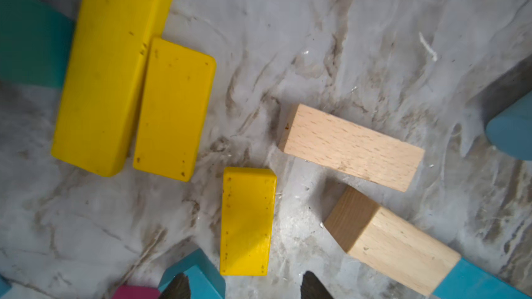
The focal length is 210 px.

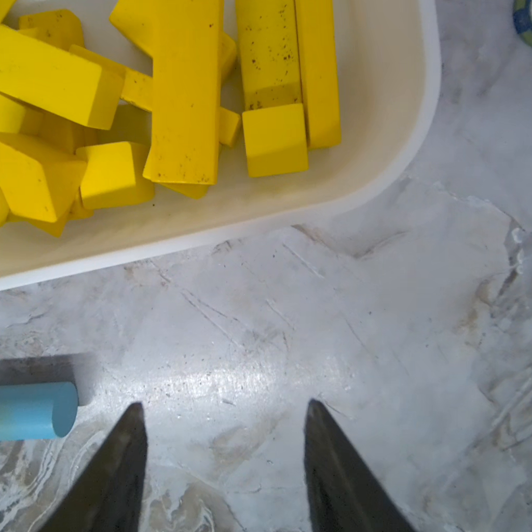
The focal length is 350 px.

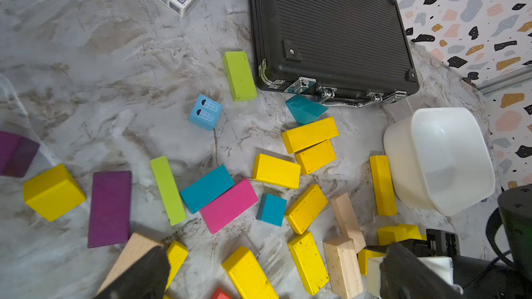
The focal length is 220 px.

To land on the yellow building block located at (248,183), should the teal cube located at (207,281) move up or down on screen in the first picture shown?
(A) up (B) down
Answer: A
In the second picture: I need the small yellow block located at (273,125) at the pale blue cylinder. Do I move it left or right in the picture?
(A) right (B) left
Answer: B
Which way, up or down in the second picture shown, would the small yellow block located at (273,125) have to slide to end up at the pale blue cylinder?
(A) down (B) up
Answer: A
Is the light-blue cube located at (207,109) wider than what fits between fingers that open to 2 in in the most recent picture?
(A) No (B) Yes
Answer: A
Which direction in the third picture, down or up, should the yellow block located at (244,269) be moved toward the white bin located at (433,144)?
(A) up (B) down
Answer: A
